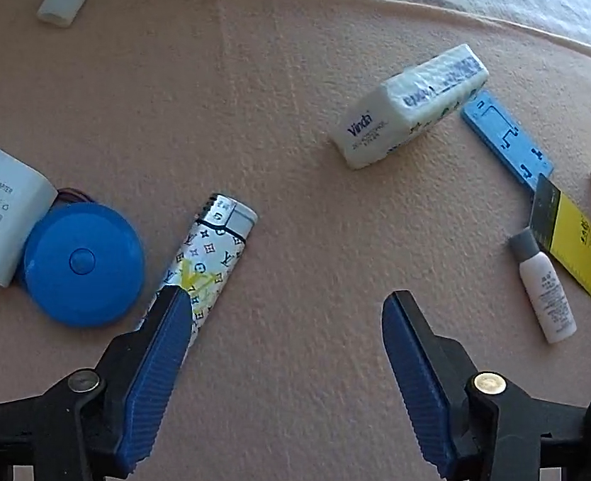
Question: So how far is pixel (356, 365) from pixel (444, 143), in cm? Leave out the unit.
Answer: 14

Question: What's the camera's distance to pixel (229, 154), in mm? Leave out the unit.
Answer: 199

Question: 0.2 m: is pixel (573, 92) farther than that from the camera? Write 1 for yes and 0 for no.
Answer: 1

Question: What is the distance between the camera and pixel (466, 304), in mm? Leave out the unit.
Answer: 219

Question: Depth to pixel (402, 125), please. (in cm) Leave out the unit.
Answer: 17

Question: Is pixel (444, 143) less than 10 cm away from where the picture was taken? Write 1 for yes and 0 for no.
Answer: 0

